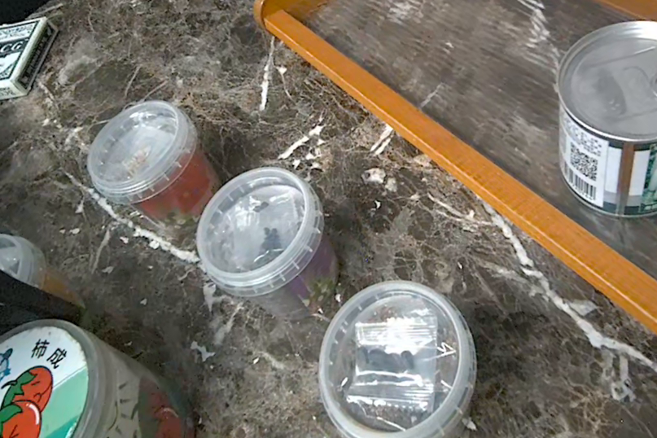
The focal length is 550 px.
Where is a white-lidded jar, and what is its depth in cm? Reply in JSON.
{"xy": [269, 260], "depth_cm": 28.6}
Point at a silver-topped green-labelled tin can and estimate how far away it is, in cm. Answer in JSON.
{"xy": [643, 71], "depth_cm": 26.9}
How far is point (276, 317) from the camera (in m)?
0.330
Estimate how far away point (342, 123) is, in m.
0.413
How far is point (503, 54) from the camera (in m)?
0.407
